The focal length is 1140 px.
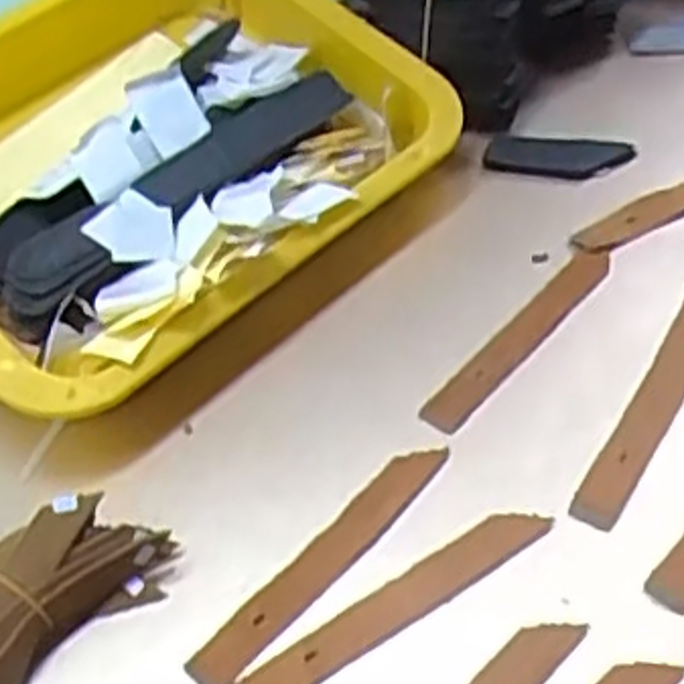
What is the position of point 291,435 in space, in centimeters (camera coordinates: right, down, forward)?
(-2.1, 3.8, 46.7)

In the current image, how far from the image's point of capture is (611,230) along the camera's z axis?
51.1cm

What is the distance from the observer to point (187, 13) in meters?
0.593

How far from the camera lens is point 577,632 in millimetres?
384

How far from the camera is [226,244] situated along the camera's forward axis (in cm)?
49.0

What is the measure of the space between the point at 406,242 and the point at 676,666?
0.731 feet

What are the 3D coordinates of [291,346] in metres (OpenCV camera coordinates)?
(-0.021, 0.002, 0.481)

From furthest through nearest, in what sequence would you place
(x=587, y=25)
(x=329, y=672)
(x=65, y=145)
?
1. (x=587, y=25)
2. (x=65, y=145)
3. (x=329, y=672)

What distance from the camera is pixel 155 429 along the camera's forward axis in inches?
17.99

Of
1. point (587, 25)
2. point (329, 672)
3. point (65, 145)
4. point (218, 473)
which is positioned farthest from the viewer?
point (587, 25)

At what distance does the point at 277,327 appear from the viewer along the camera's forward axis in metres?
0.479

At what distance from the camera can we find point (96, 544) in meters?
0.401

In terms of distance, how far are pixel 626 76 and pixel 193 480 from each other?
325 mm

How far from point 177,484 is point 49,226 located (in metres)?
0.136

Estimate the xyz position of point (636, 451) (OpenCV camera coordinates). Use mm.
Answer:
(108, 40, 427)

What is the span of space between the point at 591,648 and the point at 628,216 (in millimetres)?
213

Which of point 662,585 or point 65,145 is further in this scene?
point 65,145

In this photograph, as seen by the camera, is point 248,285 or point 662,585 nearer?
point 662,585

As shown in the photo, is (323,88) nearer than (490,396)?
No

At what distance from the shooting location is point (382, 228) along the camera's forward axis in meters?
0.507

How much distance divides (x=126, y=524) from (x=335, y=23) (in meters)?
0.271

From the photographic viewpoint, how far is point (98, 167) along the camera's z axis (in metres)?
0.512

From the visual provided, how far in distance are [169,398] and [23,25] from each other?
210 mm
